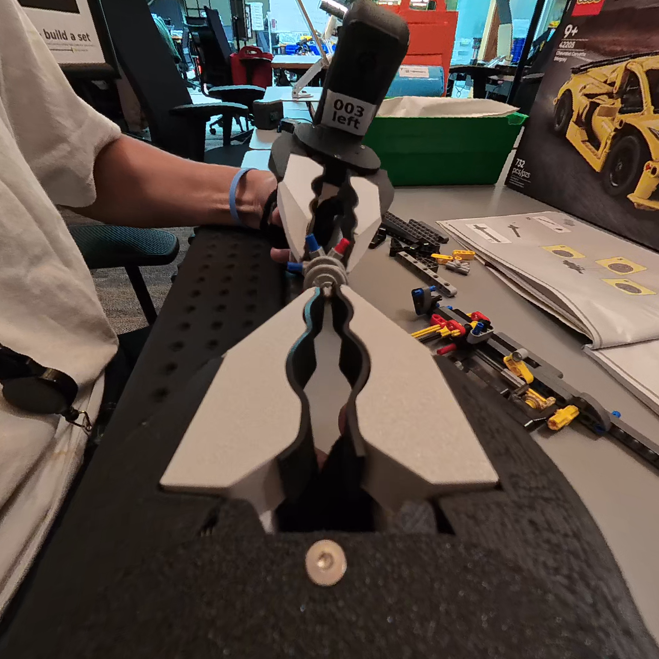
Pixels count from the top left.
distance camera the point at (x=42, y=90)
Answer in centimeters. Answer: Approximately 28.4 cm.
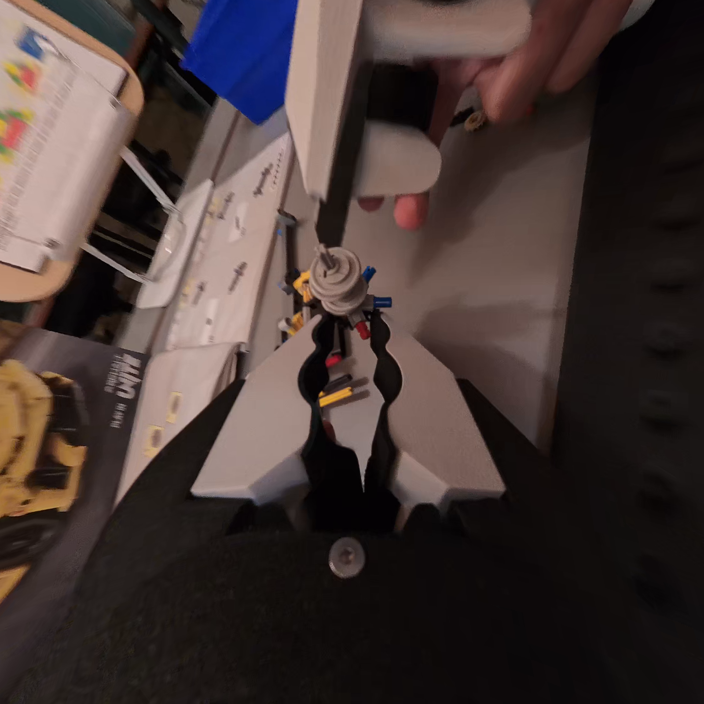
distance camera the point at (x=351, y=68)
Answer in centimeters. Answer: Approximately 7.2 cm.
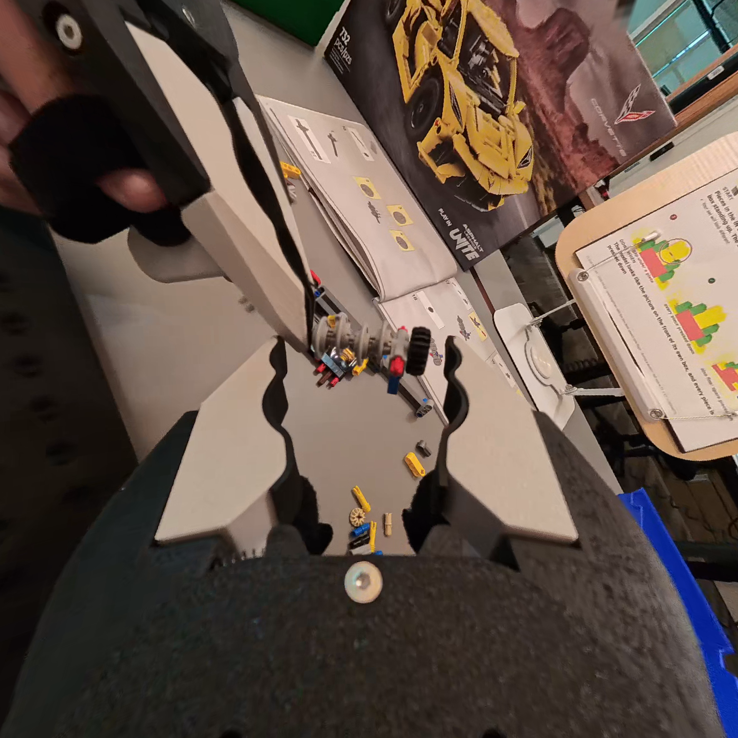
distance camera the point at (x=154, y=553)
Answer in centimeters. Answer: Approximately 5.7 cm.
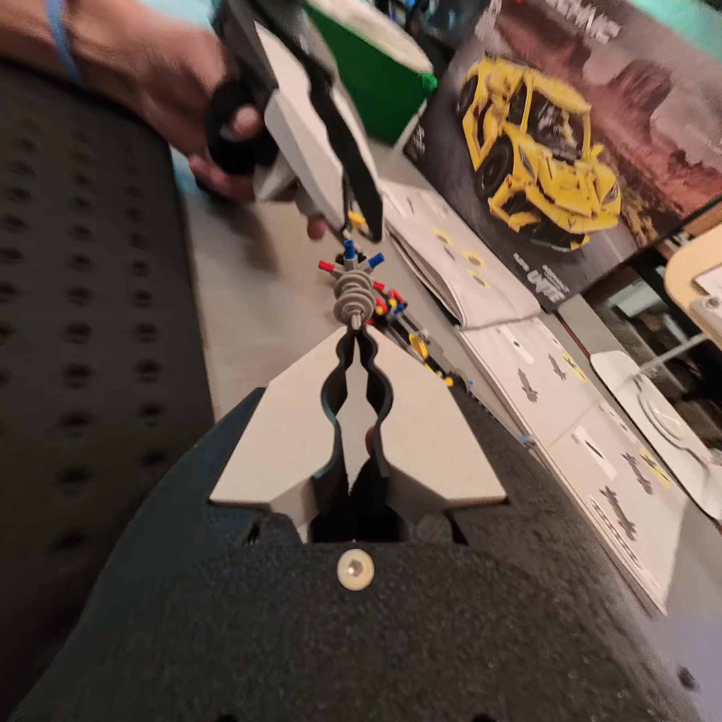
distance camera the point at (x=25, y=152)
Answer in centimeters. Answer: Approximately 16.7 cm.
